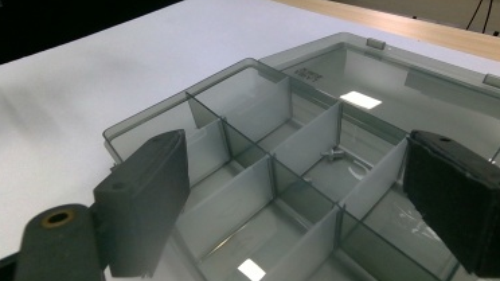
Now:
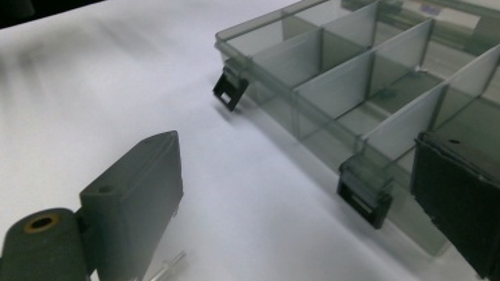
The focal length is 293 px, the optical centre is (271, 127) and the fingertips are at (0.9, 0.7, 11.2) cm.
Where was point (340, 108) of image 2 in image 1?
[245, 214]
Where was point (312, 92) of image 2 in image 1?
[206, 209]
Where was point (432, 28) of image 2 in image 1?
[341, 111]
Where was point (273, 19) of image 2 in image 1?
[177, 101]
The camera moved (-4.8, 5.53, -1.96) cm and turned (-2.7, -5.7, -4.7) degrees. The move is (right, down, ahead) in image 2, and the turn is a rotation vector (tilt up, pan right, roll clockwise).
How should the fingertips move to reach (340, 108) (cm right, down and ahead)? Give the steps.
Match in image 1: (245, 214)
Lens distortion: small
Without the rotation = (245, 214) rotated by (2.7, 5.7, 4.7) degrees = (268, 198)
Shift in y = 198 − 108 = 90 px
Pixels from centre = 198 − 127 = 71 px
Depth = (focal length × move down − pixels from centre × move ahead) ÷ shift = (293 × 5.53 − 71 × (-1.96)) ÷ 90 = (1620.29 − (-139.16)) ÷ 90 = 1759.45 ÷ 90 = 19.5 cm
Right of the camera = (x − centre x) × depth ÷ focal length = (340 − 271) × 19.5 ÷ 293 = 4.6 cm
Down from the camera = (y − centre y) × depth ÷ focal length = (108 − 127) × 19.5 ÷ 293 = -1.3 cm
From the fingertips = (right, down, depth) − fingertips = (4.6, -1.3, 19.5) − (0.9, 0.7, 11.2) = (3.7, -2.0, 8.3) cm
If I closed now, would that point be between the fingertips? no
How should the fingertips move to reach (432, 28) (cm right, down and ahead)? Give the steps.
Match in image 1: (341, 111)
Lens distortion: small
Without the rotation = (341, 111) rotated by (2.7, 5.7, 4.7) degrees = (375, 104)
Shift in y = 104 − 28 = 76 px
Pixels from centre = 104 − 127 = -23 px
Depth = (focal length × move down − pixels from centre × move ahead) ÷ shift = (293 × 5.53 − (-23) × (-1.96)) ÷ 76 = (1620.29 − 45.08) ÷ 76 = 1575.21 ÷ 76 = 20.7 cm
Right of the camera = (x − centre x) × depth ÷ focal length = (432 − 271) × 20.7 ÷ 293 = 11.4 cm
Down from the camera = (y − centre y) × depth ÷ focal length = (28 − 127) × 20.7 ÷ 293 = -7.0 cm
From the fingertips = (right, down, depth) − fingertips = (11.4, -7.0, 20.7) − (0.9, 0.7, 11.2) = (10.5, -7.7, 9.5) cm
If I closed now, would that point be between the fingertips? no
